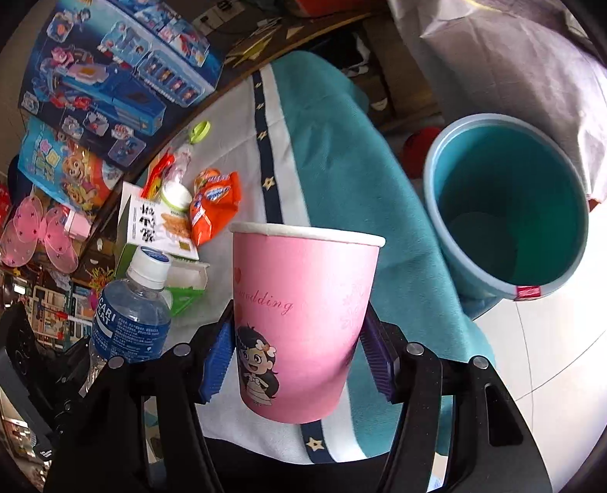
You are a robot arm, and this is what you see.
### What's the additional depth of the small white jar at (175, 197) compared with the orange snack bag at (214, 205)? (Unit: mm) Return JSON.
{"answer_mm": 41}

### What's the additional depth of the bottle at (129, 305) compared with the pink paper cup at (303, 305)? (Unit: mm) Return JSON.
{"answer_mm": 48}

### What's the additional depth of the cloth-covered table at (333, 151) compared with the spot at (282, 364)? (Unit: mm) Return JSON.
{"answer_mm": 159}

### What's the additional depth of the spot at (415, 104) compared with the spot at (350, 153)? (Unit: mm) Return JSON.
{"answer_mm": 297}

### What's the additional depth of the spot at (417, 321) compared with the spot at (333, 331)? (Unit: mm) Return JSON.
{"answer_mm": 76}

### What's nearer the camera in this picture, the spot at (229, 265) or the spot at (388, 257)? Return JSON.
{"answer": "spot at (388, 257)"}

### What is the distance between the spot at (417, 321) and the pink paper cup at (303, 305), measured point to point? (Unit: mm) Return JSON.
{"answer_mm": 124}

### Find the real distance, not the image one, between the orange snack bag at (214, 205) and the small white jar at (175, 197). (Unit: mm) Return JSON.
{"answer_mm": 94}

